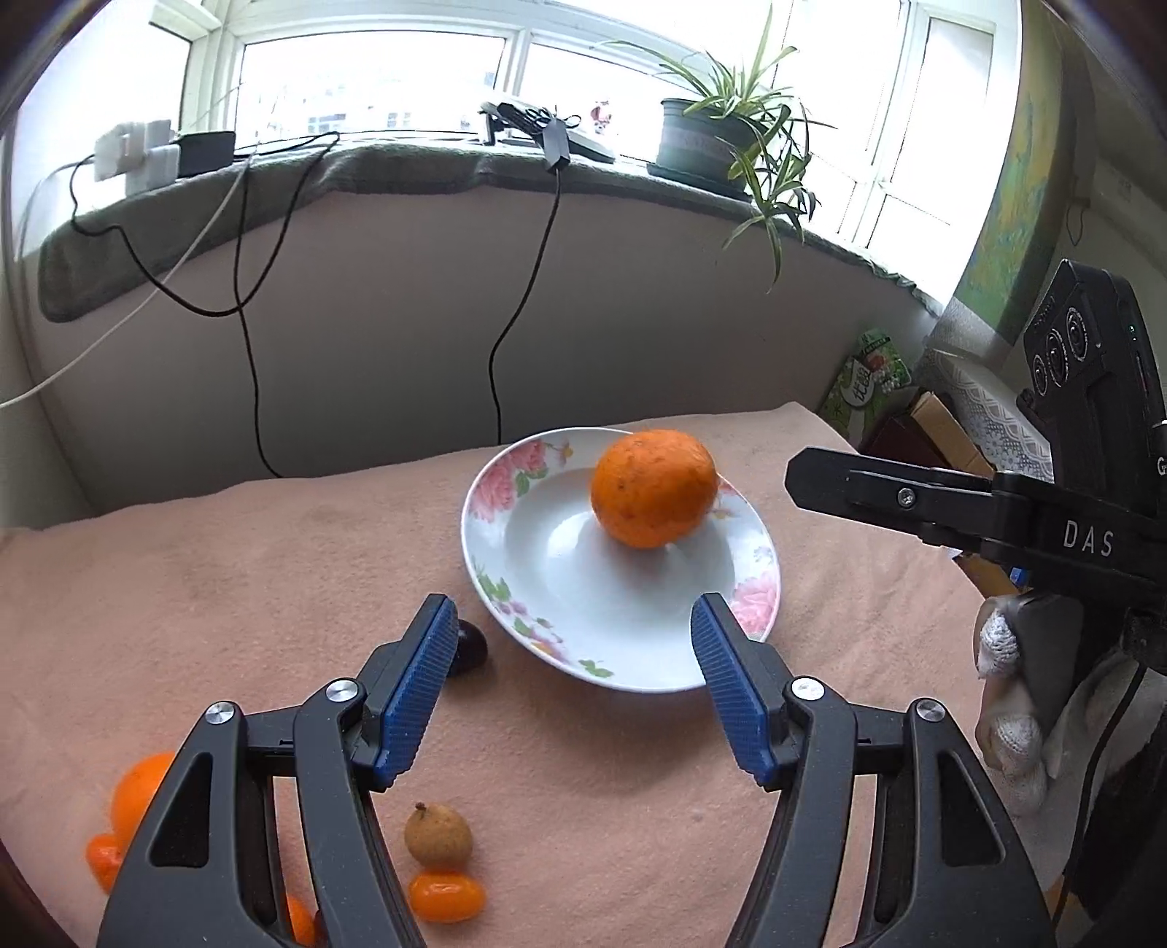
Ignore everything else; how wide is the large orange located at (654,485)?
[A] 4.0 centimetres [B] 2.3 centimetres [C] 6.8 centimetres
C
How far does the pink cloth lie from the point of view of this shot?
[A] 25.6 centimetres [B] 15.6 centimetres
B
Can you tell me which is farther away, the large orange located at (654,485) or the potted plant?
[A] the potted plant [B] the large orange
A
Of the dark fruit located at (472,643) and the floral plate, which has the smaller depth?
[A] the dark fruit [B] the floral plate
A
